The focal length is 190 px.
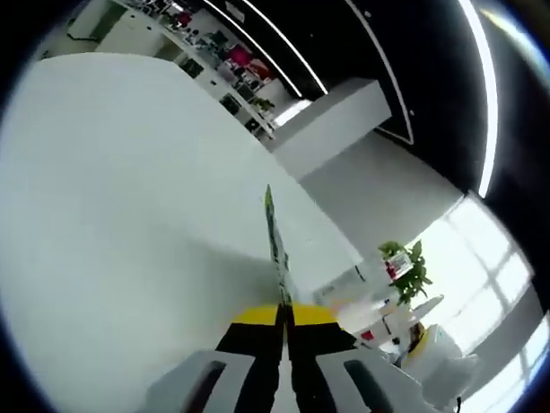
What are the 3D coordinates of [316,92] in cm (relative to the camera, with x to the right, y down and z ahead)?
(104.4, -297.7, 424.7)

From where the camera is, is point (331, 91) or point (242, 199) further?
point (331, 91)

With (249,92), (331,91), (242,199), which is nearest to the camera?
(242,199)

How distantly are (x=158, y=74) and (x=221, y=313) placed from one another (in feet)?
1.62

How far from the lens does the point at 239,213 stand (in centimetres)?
25.2

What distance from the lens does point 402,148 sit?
8.983 ft

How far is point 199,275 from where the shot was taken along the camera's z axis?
0.13m

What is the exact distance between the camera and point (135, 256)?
3.69 inches

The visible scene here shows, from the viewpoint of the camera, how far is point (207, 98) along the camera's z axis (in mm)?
564

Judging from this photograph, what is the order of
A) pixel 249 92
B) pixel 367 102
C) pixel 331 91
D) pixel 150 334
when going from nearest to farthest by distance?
pixel 150 334 → pixel 367 102 → pixel 331 91 → pixel 249 92

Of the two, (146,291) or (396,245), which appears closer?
(146,291)

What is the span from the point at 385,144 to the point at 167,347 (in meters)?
3.88

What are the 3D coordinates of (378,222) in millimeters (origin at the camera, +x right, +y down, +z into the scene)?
(1448, 207, 2390)

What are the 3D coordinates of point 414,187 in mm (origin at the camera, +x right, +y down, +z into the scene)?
(2055, -315, 2243)

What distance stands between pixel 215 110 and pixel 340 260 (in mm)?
652

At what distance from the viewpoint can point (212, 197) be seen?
22.0cm

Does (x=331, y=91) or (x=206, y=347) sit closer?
(x=206, y=347)

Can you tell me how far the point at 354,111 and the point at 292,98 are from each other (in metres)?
2.75

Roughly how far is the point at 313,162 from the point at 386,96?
168.1 cm

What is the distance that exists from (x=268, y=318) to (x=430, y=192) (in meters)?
2.94

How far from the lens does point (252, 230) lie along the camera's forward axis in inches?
9.93

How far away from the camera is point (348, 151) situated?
3576 millimetres

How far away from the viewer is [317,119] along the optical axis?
7.761 ft
